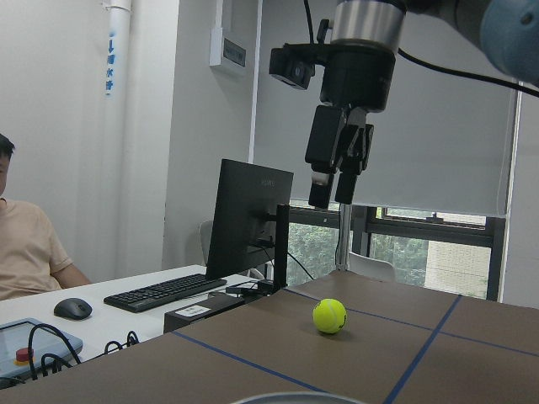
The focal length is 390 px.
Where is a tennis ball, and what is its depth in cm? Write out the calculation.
Position in the image: (330, 311)
Edge pixels: (312, 316), (346, 316)
Apparent span = 346 - 312 = 34 px
Real span ≈ 6.8 cm
Distance = focal length * real span / apparent span = 390 * 6.8 / 34 = 78.0 cm
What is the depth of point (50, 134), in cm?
215.5
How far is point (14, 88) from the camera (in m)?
1.995
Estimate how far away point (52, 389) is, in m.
0.515
